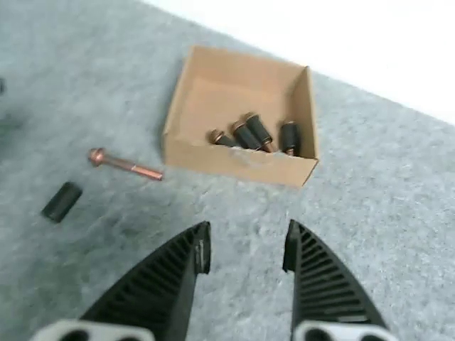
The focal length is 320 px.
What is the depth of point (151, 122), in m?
0.359
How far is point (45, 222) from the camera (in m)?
0.274
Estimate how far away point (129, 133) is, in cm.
34.5
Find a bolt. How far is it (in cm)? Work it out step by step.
Pixel: (121, 164)
Edge pixels: (89, 154), (154, 169)
Size in the image = √((154 - 89)² + (169 - 154)²) = 67 px
Real size ≈ 6.3 cm
Depth = focal length × real size / size in the image = 320 × 6.3 / 67 = 30.1 cm
